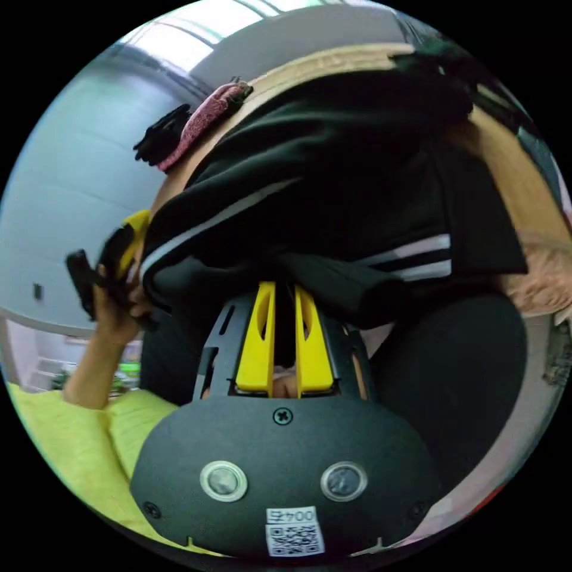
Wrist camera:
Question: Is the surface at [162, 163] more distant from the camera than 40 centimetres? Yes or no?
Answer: Yes.

